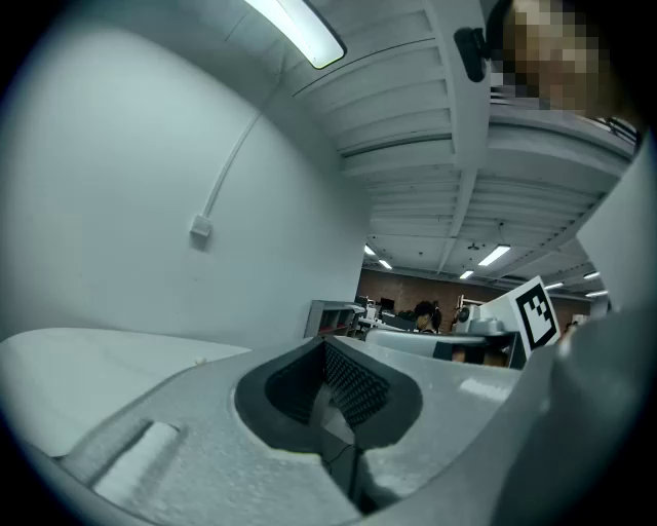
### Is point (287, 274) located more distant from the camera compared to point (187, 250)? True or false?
true

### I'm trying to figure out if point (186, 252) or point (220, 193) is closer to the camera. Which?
point (186, 252)

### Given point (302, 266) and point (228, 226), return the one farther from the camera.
point (302, 266)

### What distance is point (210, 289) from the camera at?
approximately 73.5 cm

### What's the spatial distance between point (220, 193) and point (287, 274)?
approximately 73.2 cm

